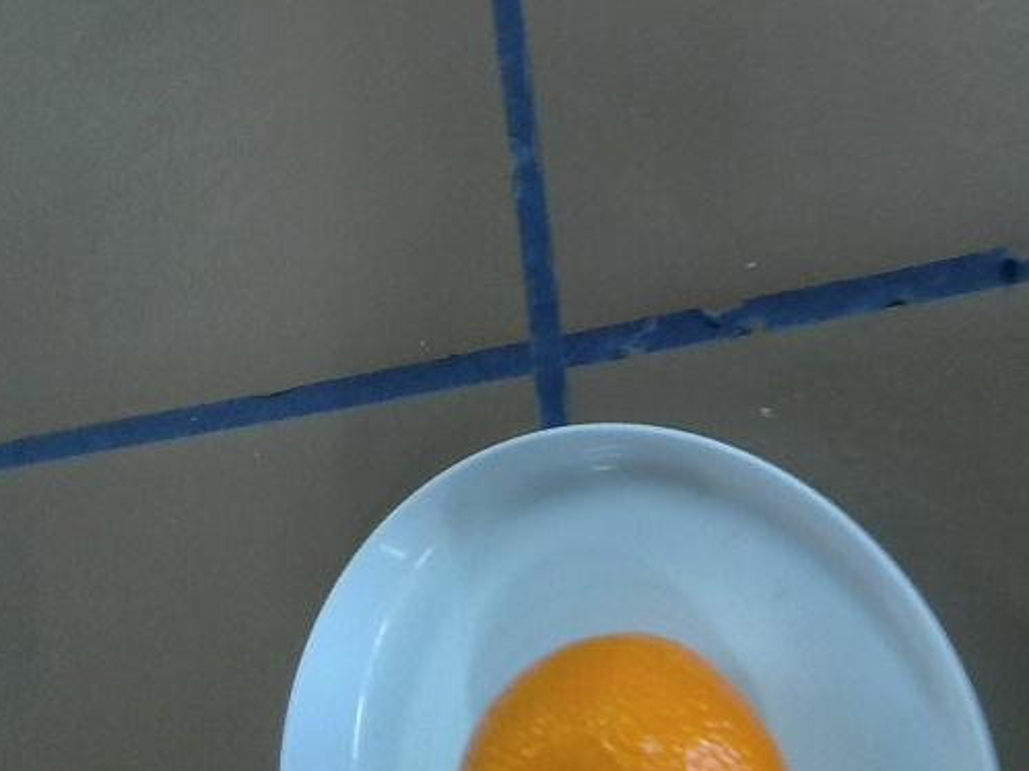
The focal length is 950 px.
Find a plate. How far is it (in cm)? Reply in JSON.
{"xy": [561, 537], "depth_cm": 26.0}
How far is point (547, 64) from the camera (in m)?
0.29
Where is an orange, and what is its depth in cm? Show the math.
Pixel: (621, 724)
Endpoints: (479, 724), (761, 724)
Size in the image = 761 − 479 = 282 px
Physical size ≈ 6.8 cm
Depth = focal length × physical size ÷ size in the image = 950 × 6.8 ÷ 282 = 22.9 cm
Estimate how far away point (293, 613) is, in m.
0.29
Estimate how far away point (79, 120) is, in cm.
35.0
